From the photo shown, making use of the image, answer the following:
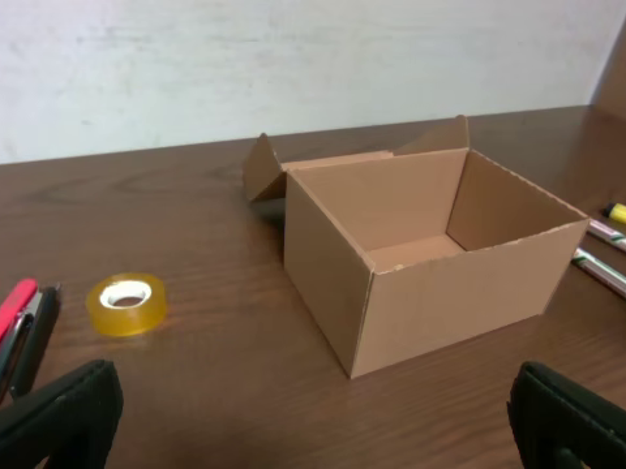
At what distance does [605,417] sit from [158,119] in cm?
59.9

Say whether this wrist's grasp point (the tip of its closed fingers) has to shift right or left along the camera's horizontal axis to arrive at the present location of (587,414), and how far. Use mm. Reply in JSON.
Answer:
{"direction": "right", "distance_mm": 47}

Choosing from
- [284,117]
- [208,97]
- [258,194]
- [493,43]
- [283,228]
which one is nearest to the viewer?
[258,194]

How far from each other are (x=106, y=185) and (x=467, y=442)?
45.5 cm

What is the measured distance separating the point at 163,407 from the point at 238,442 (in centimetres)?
5.4

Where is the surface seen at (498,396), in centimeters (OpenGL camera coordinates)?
(12.9, -11.3, -29.3)

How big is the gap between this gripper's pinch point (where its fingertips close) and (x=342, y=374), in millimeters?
216

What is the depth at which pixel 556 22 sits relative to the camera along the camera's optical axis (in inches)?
30.56

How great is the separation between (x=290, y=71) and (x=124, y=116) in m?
0.238

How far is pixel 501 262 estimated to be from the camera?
0.284m

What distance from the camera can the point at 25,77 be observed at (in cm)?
48.7

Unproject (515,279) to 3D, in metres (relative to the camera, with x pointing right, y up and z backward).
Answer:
(0.148, -0.033, -0.309)

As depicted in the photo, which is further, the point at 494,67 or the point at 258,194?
the point at 494,67

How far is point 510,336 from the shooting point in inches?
13.45

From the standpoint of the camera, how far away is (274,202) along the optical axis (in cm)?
49.2

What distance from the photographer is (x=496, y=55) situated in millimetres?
760

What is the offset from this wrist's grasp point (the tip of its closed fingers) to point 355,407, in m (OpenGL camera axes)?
(0.029, -0.080, -0.183)

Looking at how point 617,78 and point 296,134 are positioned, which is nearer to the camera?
point 296,134

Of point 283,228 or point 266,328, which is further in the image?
point 283,228

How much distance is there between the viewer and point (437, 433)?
267 mm

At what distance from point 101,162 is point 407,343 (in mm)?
455

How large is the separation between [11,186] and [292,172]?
362mm

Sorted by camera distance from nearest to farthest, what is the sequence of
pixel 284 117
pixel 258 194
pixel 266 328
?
pixel 266 328 → pixel 258 194 → pixel 284 117

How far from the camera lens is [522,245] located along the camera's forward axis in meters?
0.283

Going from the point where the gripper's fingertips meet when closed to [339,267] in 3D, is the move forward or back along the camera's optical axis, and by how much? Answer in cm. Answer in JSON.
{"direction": "forward", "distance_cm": 18.4}

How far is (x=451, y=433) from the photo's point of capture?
267 millimetres

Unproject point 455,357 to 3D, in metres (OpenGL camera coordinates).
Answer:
(0.108, -0.094, -0.320)
